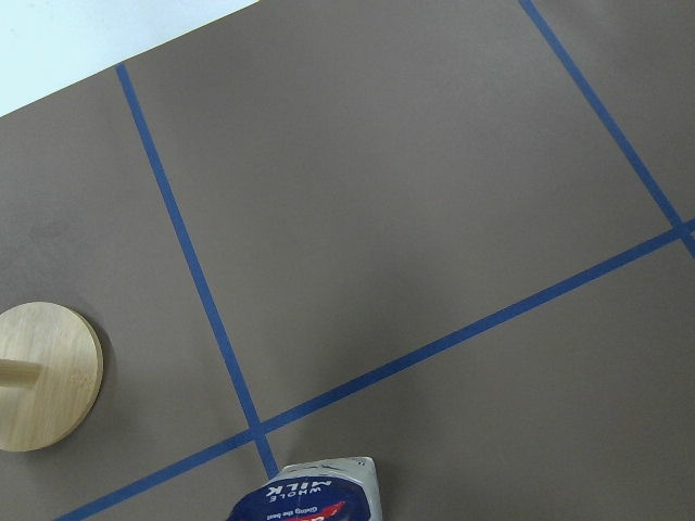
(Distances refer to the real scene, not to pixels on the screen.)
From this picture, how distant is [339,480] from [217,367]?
0.606ft

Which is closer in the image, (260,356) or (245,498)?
(245,498)

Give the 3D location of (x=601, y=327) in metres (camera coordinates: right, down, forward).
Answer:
(0.210, 0.053, 0.419)

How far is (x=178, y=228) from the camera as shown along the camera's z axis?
0.474 metres

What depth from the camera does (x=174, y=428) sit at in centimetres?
42.8

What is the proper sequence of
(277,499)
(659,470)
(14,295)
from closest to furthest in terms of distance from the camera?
1. (277,499)
2. (659,470)
3. (14,295)

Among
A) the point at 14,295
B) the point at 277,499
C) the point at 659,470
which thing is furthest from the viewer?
the point at 14,295

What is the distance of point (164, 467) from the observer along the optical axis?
42.1 centimetres

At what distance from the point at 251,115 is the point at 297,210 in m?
0.111

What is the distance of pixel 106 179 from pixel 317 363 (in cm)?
27.5

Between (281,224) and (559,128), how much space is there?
27.1 centimetres

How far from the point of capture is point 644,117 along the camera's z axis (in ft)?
1.514

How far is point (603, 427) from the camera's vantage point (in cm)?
40.0

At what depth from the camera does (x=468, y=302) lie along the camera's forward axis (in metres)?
0.433

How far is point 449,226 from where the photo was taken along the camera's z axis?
1.481 ft

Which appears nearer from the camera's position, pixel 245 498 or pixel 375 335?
pixel 245 498

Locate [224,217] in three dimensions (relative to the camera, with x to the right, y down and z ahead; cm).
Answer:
(-11.6, -4.3, 47.2)

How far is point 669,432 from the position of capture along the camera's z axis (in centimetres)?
39.4

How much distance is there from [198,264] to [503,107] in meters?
0.320

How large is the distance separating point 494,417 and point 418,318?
10.0cm

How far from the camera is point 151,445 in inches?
16.78

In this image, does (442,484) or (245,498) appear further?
(442,484)

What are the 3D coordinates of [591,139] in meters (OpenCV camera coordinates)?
(0.222, -0.113, 0.461)
